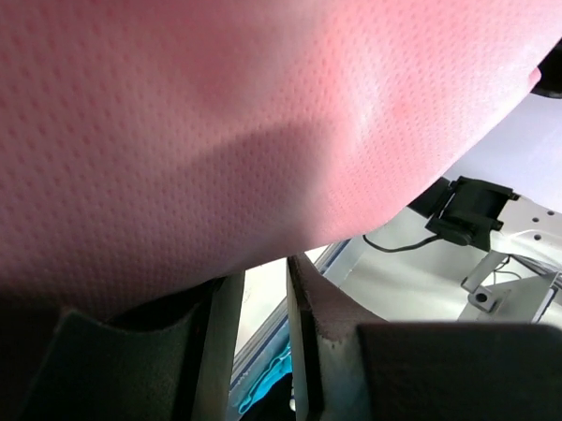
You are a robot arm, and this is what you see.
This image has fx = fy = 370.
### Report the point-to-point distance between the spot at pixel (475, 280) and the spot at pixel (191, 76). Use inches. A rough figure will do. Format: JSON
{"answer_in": 40}

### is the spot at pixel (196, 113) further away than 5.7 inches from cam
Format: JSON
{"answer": false}

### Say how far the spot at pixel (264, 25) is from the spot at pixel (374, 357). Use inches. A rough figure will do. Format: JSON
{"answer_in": 2}

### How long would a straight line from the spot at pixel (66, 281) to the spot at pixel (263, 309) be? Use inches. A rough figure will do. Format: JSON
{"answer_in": 9}

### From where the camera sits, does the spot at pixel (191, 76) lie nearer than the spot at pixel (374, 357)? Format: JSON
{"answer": false}

